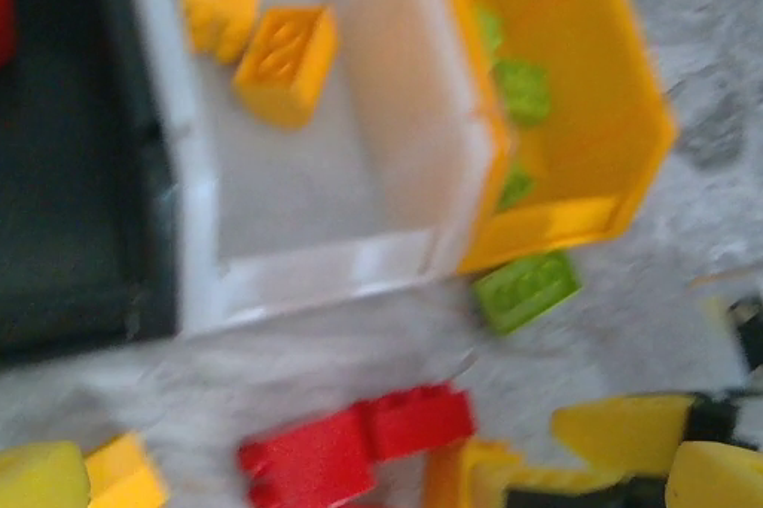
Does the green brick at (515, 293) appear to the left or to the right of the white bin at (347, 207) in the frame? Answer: Right.
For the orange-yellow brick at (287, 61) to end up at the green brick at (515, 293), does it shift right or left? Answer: Right.
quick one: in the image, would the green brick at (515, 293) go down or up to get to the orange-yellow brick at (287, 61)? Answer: Up.
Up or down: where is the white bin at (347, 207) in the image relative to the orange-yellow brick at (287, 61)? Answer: Down.
